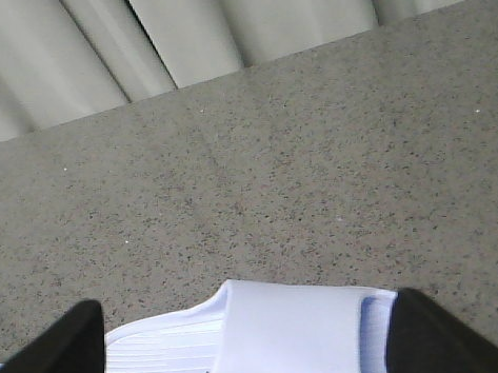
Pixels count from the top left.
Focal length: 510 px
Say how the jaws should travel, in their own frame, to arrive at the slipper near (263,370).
right 0.9 cm, then down 10.9 cm, then forward 11.9 cm
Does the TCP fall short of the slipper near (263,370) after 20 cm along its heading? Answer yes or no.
no
